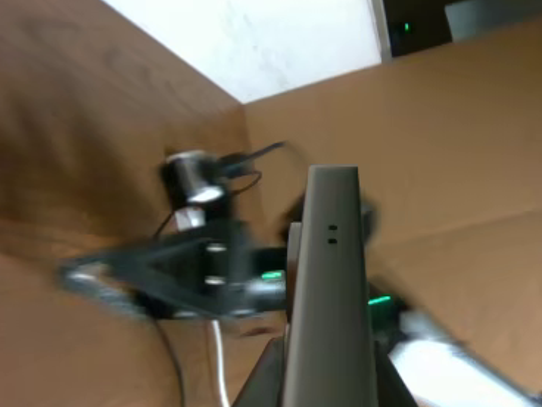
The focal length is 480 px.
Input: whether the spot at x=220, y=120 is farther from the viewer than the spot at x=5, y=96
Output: Yes.
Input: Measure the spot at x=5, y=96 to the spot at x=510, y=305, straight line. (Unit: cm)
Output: 92
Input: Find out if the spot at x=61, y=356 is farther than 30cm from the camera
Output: Yes.
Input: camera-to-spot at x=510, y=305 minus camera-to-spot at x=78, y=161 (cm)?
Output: 36
